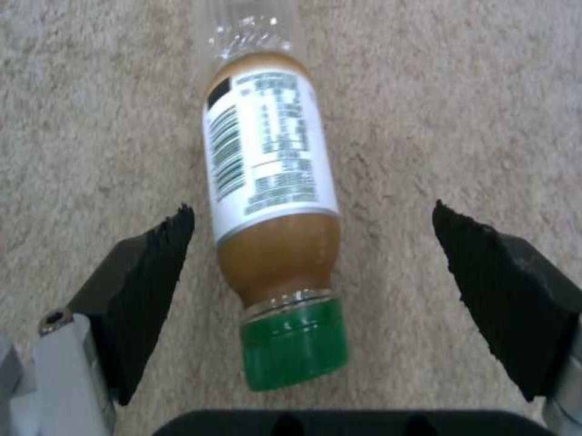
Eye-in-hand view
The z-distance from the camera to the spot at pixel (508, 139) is seventeen centimetres.
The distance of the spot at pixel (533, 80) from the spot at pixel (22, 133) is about twenty-nine centimetres.
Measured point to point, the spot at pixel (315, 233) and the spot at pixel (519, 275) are six centimetres apart.
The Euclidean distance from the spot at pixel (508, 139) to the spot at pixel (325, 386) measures fifteen centimetres.
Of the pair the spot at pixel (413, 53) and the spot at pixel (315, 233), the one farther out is the spot at pixel (413, 53).
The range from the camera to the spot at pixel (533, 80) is eighteen centimetres.
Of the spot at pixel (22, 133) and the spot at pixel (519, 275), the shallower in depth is the spot at pixel (519, 275).
